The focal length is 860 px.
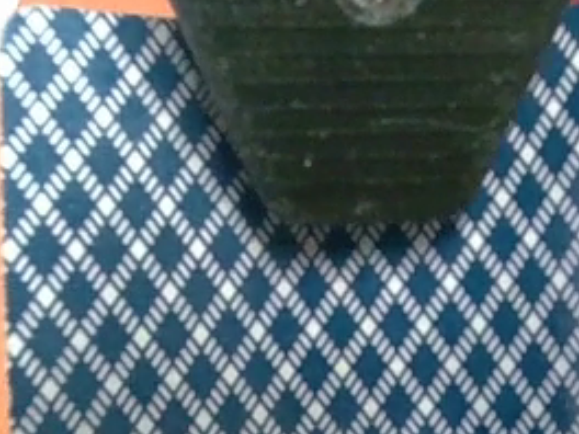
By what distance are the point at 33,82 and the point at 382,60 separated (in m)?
0.02

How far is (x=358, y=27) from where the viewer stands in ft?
0.17

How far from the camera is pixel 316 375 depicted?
60mm

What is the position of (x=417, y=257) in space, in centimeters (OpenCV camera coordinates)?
(0.9, 0.3, 6.0)

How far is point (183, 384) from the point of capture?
60mm

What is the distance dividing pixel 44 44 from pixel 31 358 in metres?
0.02

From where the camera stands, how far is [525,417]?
5.7 cm

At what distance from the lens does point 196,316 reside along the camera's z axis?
0.201 ft

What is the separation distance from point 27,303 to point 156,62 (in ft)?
0.06

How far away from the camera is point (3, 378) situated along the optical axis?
387mm

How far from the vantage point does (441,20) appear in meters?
0.05

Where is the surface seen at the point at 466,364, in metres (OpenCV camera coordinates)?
(0.012, 0.010, 0.059)

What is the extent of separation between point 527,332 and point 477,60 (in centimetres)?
1.8

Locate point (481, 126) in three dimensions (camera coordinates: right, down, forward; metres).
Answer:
(0.013, -0.006, 0.055)

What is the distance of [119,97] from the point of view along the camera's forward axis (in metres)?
0.06

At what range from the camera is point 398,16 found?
5.3 cm
